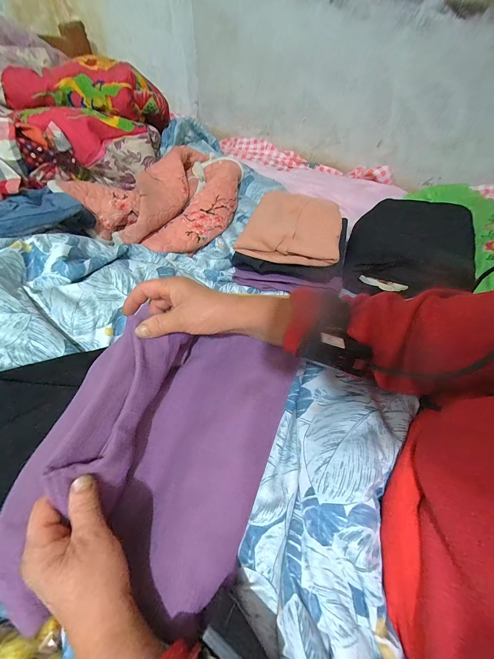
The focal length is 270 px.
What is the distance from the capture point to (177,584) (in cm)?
22.5

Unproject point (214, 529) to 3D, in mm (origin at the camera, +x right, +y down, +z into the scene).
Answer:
(-30, 183, 247)

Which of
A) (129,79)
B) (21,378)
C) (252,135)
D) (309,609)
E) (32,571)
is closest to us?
(32,571)

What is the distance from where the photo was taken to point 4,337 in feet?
1.255

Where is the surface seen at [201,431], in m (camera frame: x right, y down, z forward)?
(-0.051, 0.113, 0.300)

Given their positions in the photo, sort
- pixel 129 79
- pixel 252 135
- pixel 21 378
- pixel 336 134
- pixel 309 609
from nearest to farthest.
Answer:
pixel 309 609
pixel 21 378
pixel 129 79
pixel 336 134
pixel 252 135

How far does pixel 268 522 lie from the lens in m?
0.270

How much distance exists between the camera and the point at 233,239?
71.3 centimetres

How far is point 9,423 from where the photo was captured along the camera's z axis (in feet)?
1.220

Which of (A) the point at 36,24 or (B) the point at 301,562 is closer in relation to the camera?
(B) the point at 301,562

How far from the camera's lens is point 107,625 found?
18.3 centimetres

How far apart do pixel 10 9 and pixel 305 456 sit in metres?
1.628

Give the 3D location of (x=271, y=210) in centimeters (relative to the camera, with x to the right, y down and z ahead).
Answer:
(5.7, -27.4, 62.4)

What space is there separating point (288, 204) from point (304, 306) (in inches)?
18.15

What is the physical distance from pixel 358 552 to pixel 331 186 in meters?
0.929

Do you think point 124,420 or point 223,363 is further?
point 223,363

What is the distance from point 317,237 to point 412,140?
68.8 cm

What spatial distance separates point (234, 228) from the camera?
0.743m

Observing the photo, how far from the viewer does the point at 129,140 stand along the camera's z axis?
0.738m

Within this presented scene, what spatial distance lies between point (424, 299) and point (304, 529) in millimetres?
259

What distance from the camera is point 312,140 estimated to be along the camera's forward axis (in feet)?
3.323

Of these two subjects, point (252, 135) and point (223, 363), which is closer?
point (223, 363)

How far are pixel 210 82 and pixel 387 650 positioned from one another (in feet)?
4.729
